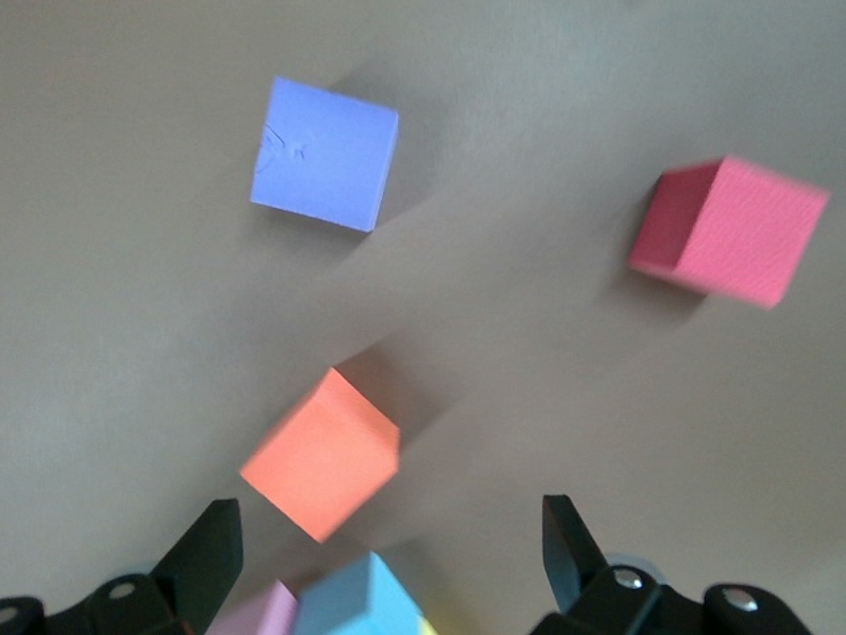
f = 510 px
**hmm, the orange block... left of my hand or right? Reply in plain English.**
In the photo, the orange block is found to the left of the gripper.

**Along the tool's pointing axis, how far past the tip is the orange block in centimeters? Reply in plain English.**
Projected onto the approach axis, the distance from the fingertips to the orange block comes to 11.1 cm.

